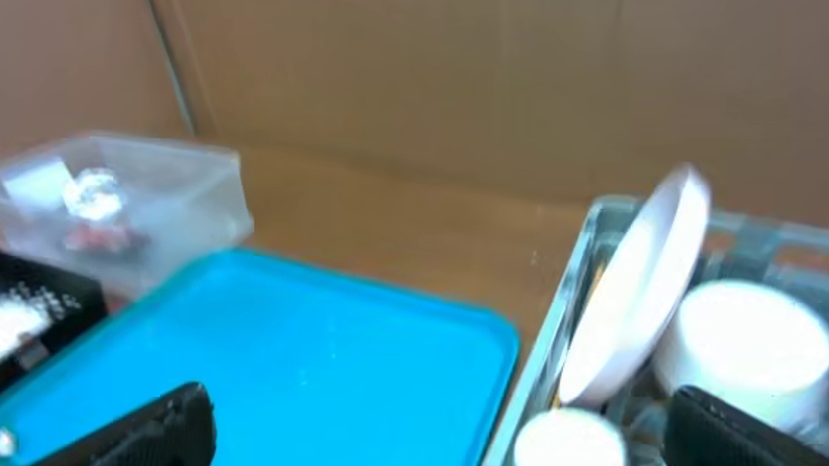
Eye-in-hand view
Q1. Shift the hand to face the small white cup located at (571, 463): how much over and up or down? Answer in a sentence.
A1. The sideways and vertical offset from the gripper's axis to the small white cup located at (571, 463) is 6.8 cm right and 13.7 cm down.

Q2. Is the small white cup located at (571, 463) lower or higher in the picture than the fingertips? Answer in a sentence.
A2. In the picture, the small white cup located at (571, 463) appears lower than the fingertips.

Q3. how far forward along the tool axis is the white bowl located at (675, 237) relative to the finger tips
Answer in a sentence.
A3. The white bowl located at (675, 237) lies ahead of the gripper tips, along the gripper axis, by 17.0 cm.

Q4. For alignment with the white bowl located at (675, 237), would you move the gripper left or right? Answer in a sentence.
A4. The white bowl located at (675, 237) is positioned to the gripper's right.

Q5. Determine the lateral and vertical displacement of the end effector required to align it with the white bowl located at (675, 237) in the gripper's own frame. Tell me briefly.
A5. Move the gripper 13.1 cm right and 3.9 cm down.

